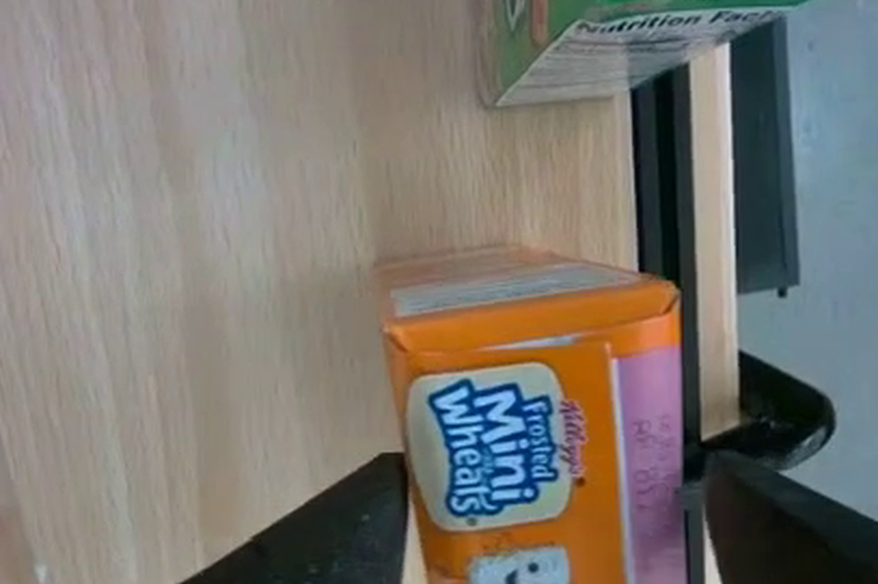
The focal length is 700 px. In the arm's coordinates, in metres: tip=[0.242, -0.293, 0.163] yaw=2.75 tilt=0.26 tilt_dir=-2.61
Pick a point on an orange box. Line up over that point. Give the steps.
Orange box: at (544, 483)
Going straight down, the gripper lands at: (577, 488)
Gap right in the picture ≈ -0.007 m
Gap up in the picture ≈ 0.004 m
Picture right, in the arm's axes = (cos(yaw), sin(yaw)) = (cos(2.75), sin(2.75)) = (-0.924, 0.382)
Picture up, in the arm's axes = (-sin(yaw), cos(yaw)) = (-0.382, -0.924)
Move = gap right × picture right + gap up × picture up = -0.007 × (-0.924, 0.382) + 0.004 × (-0.382, -0.924) = (0.005, -0.006) m
Goal = tip + move = (0.242, -0.293) + (0.005, -0.006) = (0.247, -0.299) m
Length of the move = √(0.005² + (-0.006)²) = 0.008 m
Lined up already (within 0.02 m)? 0.008 < 0.02, so yes
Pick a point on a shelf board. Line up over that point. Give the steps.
Shelf board: at (145, 244)
Going straight down, the gripper lands at: (577, 488)
Gap right in the picture ≈ -0.097 m
Gap up in the picture ≈ 0.040 m
Picture right, in the arm's axes = (cos(yaw), sin(yaw)) = (cos(2.75), sin(2.75)) = (-0.924, 0.382)
Picture up, in the arm's axes = (-sin(yaw), cos(yaw)) = (-0.382, -0.924)
Move = gap right × picture right + gap up × picture up = -0.097 × (-0.924, 0.382) + 0.040 × (-0.382, -0.924) = (0.074, -0.074) m
Goal = tip + move = (0.242, -0.293) + (0.074, -0.074) = (0.316, -0.367) m
Length of the move = √(0.074² + (-0.074)²) = 0.105 m
Lined up already (within 0.02 m)? 0.105 ≥ 0.02, so no
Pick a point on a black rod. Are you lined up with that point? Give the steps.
Black rod: at (669, 182)
Going straight down, the gripper lands at: (577, 488)
Gap right in the picture ≈ 0.067 m
Gap up in the picture ≈ 0.062 m
Picture right, in the arm's axes = (cos(yaw), sin(yaw)) = (cos(2.75), sin(2.75)) = (-0.924, 0.382)
Picture up, in the arm's axes = (-sin(yaw), cos(yaw)) = (-0.382, -0.924)
Move = gap right × picture right + gap up × picture up = 0.067 × (-0.924, 0.382) + 0.062 × (-0.382, -0.924) = (-0.086, -0.032) m
Goal = tip + move = (0.242, -0.293) + (-0.086, -0.032) = (0.156, -0.325) m
Length of the move = √((-0.086)² + (-0.032)²) = 0.092 m
Lined up (within 0.02 m)? 0.092 ≥ 0.02, so no
